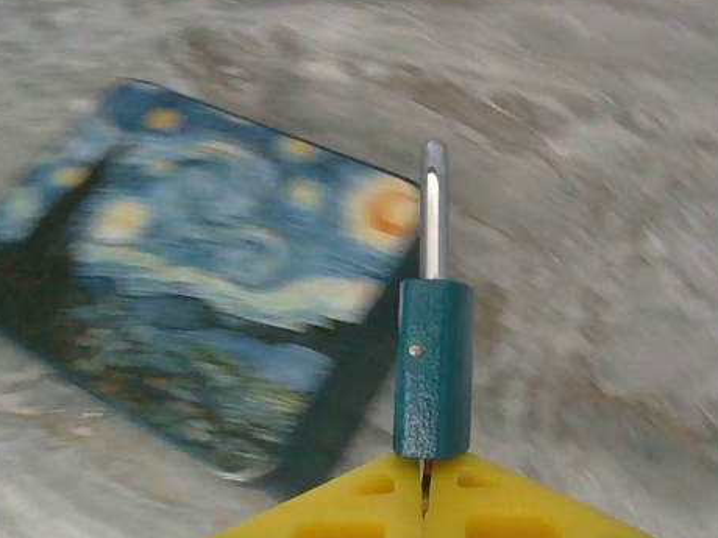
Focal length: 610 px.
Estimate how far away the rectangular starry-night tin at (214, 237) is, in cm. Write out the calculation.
Actual size: about 12.6 cm
Edge pixels: (113, 404), (278, 132)
Apparent size = sqrt((278 - 113)^2 + (404 - 132)^2) = 318 px
Distance = focal length * actual size / apparent size = 610 * 12.6 / 318 = 24.2 cm
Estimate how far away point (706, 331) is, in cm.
27.9
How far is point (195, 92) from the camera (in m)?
0.39
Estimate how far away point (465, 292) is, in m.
0.09
